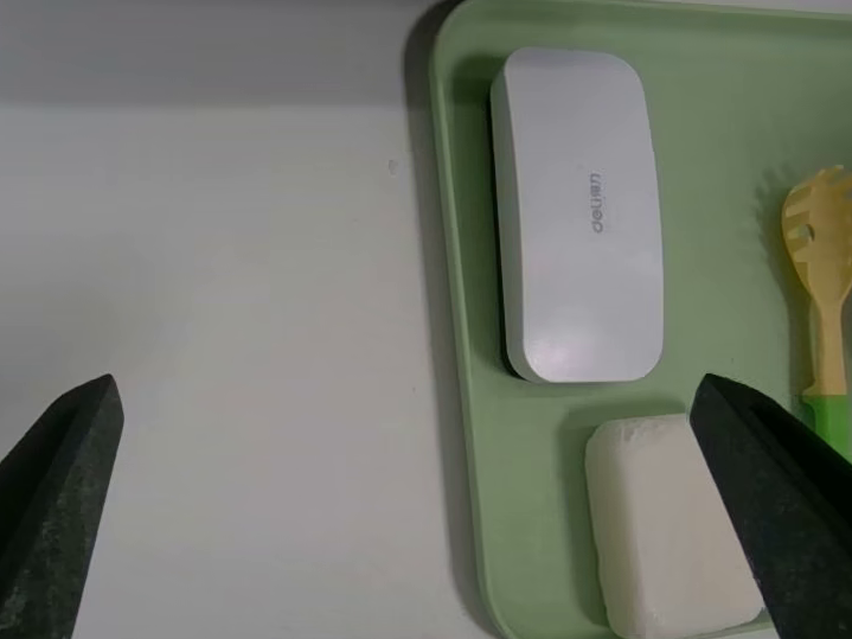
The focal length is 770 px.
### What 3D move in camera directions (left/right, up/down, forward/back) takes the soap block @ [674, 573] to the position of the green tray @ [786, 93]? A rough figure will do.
82 mm to the right / 211 mm up / 67 mm forward.

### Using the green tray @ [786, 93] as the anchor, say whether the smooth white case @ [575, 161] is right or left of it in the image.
Left.

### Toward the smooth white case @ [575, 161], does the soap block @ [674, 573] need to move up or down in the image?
Up.

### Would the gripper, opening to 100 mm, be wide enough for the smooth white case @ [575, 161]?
Yes.

